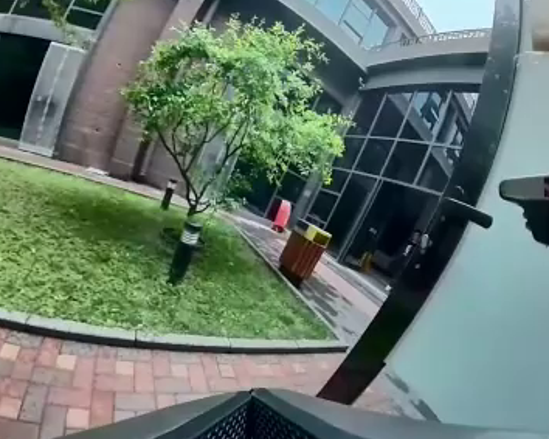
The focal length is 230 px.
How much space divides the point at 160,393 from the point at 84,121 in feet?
19.34

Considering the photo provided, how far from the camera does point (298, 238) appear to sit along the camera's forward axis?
10.470 ft

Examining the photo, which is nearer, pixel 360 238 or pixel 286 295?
pixel 286 295

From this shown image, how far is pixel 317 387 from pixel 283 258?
2.07m

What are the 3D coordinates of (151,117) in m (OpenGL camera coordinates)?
(-1.131, 1.015, -2.011)

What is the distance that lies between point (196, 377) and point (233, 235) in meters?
3.19

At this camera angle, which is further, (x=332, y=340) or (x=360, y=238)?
(x=360, y=238)

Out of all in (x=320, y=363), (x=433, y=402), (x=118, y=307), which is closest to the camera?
(x=433, y=402)

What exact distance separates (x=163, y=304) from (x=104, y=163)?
4.85 m

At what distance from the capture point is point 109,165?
15.097 feet

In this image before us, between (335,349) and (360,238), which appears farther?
(360,238)

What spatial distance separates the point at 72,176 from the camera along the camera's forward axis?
3.37 metres

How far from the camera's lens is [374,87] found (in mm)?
6047

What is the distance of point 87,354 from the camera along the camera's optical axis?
79.3 cm

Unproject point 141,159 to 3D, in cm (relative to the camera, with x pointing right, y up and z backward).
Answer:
(-298.2, 148.8, -489.6)

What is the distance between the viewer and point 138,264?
69.15 inches

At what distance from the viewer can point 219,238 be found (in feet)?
11.72

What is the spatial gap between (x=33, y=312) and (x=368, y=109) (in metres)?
7.69

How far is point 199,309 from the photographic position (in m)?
1.57

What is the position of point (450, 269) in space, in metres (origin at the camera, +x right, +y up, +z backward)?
(0.345, -0.083, -0.402)

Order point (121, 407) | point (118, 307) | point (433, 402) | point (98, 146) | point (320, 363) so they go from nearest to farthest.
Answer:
point (433, 402)
point (121, 407)
point (118, 307)
point (320, 363)
point (98, 146)

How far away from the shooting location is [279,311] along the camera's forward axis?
6.926 ft

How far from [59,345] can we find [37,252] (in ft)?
3.04
